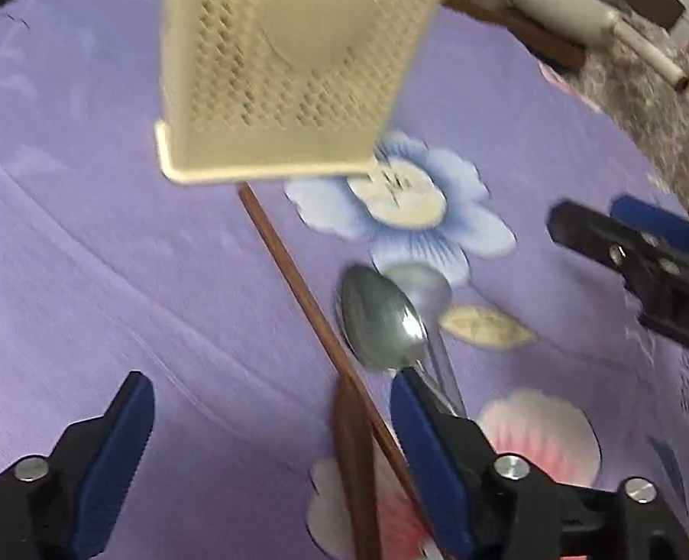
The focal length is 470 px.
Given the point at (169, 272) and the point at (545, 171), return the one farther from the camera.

The point at (545, 171).

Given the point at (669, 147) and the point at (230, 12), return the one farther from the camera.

The point at (669, 147).

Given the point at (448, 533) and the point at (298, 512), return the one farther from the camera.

The point at (298, 512).

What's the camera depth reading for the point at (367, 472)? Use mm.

171 millimeters.

